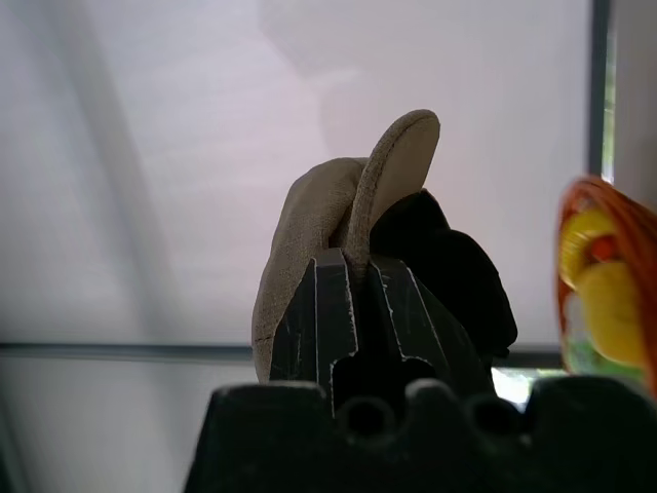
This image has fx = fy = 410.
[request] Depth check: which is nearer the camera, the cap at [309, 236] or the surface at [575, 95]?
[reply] The cap at [309, 236].
